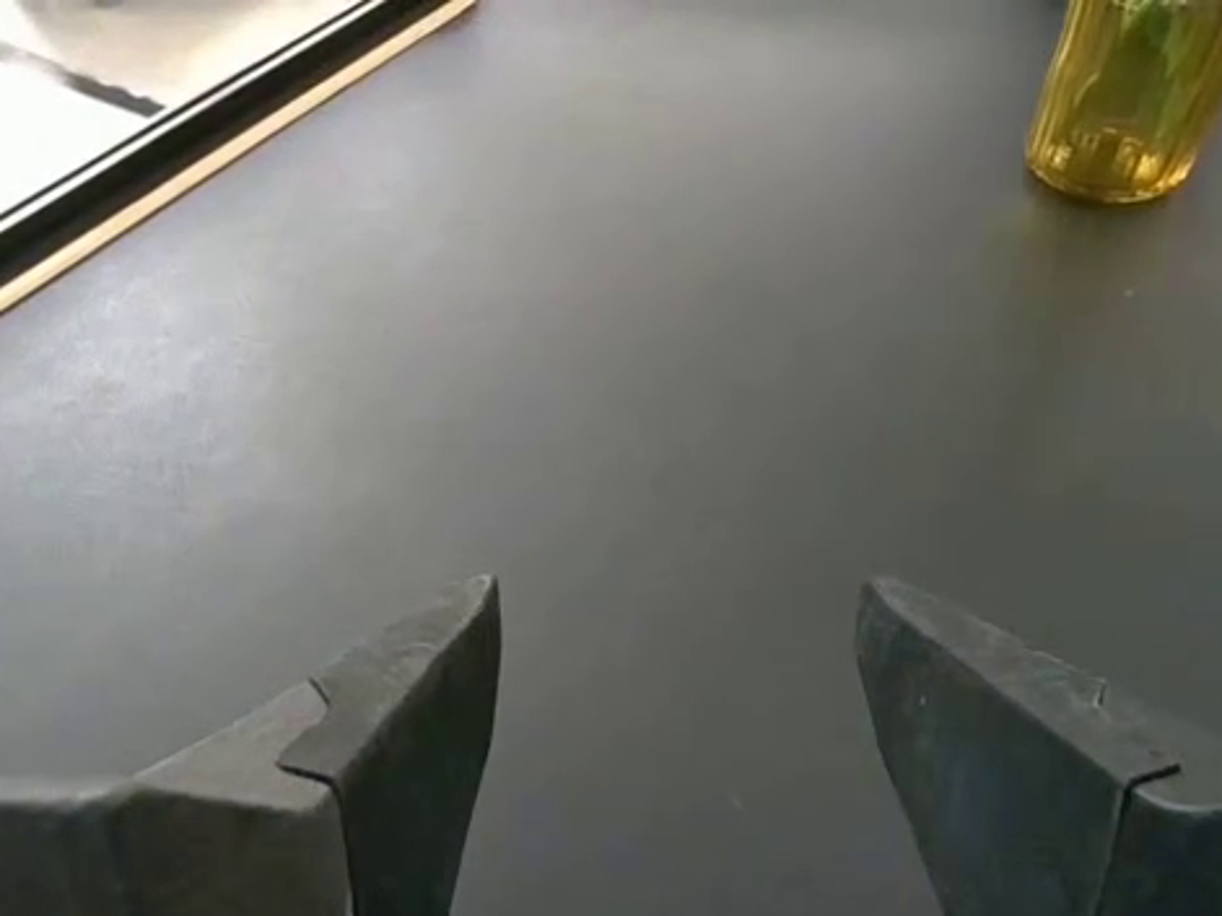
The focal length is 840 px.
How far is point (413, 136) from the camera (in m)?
0.408
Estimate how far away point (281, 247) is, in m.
0.361
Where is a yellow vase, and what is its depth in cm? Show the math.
Location: (1153, 53)
Edge pixels: (1055, 59), (1215, 113)
Size in the image = sqrt((1215 - 1055)**2 + (113 - 59)**2) = 169 px
Real size ~ 5.9 cm
Distance from the camera = focal length * real size / size in the image = 840 * 5.9 / 169 = 29.3 cm
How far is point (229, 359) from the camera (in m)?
0.319
